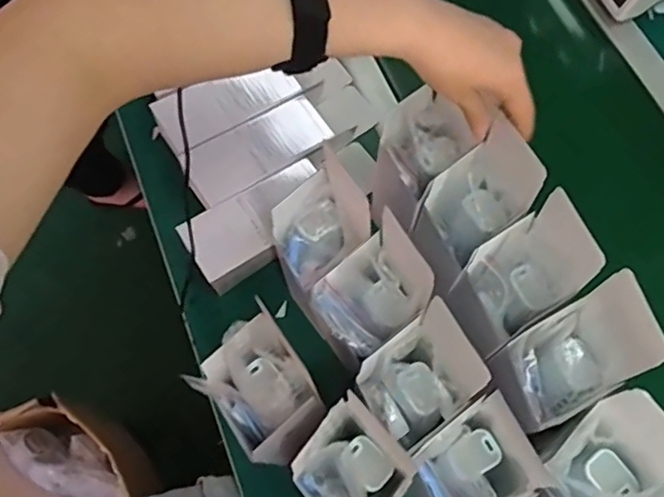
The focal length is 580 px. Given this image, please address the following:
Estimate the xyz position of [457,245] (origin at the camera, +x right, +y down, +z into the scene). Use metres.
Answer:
(0.119, -0.003, 0.548)

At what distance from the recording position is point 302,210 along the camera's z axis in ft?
1.672

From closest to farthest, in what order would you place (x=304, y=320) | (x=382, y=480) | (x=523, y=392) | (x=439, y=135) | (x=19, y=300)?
1. (x=382, y=480)
2. (x=523, y=392)
3. (x=439, y=135)
4. (x=304, y=320)
5. (x=19, y=300)

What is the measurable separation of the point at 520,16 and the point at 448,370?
823 millimetres

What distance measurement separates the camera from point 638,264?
85.7cm

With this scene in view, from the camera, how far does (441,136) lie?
54.9cm

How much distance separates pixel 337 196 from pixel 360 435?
0.200 metres

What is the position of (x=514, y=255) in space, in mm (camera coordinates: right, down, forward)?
(152, 6, 479)

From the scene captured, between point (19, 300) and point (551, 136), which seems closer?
point (551, 136)

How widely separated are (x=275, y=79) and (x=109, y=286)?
1.076 metres

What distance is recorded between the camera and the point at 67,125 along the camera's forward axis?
294 mm

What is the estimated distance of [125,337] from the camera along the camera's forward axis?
1.545 meters

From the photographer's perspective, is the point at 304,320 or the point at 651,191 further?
the point at 651,191

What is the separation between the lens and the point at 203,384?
1.489ft

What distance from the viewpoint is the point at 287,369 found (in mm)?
438

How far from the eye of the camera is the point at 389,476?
43.7 centimetres

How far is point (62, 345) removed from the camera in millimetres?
1518

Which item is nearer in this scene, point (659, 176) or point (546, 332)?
point (546, 332)

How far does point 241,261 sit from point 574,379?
0.337 metres

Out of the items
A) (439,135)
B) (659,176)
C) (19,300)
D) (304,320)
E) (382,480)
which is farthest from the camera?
(19,300)

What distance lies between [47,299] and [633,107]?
4.558 feet

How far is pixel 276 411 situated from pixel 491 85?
0.287 m

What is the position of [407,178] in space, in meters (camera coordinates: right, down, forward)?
(0.070, -0.065, 0.542)
